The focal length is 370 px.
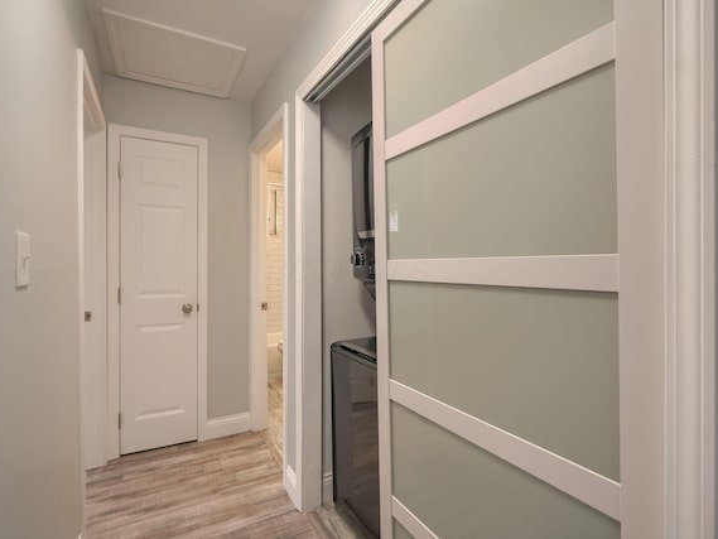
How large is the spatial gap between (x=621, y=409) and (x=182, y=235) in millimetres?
2645

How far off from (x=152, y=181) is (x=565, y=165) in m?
2.58

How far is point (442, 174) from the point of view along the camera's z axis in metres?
1.03

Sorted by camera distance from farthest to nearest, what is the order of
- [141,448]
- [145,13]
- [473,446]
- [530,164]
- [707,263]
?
1. [141,448]
2. [145,13]
3. [473,446]
4. [530,164]
5. [707,263]

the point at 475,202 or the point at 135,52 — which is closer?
the point at 475,202

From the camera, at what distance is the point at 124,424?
7.96 ft

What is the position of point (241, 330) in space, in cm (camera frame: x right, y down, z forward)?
(-90, 46, 282)

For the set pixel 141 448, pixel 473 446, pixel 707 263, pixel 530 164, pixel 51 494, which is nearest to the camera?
pixel 707 263

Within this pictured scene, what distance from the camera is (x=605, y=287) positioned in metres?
0.66

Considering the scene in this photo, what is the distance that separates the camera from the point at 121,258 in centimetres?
242

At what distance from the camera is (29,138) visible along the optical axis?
988 millimetres

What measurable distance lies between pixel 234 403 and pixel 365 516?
4.97 ft

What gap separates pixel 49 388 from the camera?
1151 mm

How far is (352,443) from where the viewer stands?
5.65 ft

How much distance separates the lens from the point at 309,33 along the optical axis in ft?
6.08

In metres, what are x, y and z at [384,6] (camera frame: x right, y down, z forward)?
(0.08, -0.88, 1.24)

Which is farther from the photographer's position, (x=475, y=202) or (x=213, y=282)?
(x=213, y=282)

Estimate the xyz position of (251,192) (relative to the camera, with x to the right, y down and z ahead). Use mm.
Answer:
(-821, -587, 2806)

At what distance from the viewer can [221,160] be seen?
2746 mm

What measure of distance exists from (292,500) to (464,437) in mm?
1459

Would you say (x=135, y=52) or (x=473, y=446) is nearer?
(x=473, y=446)

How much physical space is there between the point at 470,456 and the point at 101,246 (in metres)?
2.48

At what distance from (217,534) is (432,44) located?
2.20 metres
